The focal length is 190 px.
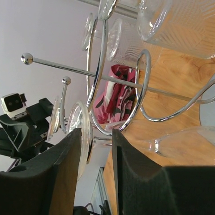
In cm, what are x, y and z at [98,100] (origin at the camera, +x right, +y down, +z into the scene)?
(-4.0, -3.2, 83.8)

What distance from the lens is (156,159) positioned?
0.48 meters

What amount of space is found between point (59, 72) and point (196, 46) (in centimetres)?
69.7

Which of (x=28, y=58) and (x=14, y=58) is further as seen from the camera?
(x=14, y=58)

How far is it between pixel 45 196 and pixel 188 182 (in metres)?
0.04

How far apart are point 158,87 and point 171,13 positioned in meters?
0.41

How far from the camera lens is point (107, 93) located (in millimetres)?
776

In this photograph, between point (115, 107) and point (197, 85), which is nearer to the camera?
point (197, 85)

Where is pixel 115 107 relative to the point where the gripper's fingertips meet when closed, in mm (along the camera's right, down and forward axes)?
(41, -20, 627)

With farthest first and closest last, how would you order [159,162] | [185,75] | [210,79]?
[159,162] > [185,75] > [210,79]

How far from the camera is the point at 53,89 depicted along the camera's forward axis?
82.5 cm

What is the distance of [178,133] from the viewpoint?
0.41 m

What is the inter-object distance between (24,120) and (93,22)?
0.32m

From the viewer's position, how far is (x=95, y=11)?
0.77 metres

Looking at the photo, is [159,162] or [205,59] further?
[159,162]

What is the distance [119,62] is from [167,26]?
0.494 ft

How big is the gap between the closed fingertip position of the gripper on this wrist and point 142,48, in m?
0.18

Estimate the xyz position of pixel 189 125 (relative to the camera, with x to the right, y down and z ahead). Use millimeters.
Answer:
(165, 37, 390)

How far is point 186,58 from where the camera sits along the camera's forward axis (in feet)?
1.45

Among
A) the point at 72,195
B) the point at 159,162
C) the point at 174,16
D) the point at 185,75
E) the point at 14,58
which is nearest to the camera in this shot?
the point at 72,195

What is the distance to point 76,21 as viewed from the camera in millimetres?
763

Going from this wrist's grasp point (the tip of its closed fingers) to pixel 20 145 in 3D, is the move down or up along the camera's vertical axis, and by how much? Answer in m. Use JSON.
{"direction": "down", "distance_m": 0.063}

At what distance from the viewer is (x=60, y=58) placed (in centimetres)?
79.4

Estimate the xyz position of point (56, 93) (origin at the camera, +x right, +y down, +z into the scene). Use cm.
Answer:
(-22.1, -5.9, 83.3)

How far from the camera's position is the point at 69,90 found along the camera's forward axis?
2.754 feet

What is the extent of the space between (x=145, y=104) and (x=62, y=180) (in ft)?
1.82

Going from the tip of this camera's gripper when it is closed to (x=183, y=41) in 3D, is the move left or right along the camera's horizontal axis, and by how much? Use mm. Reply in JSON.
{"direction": "right", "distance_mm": 77}
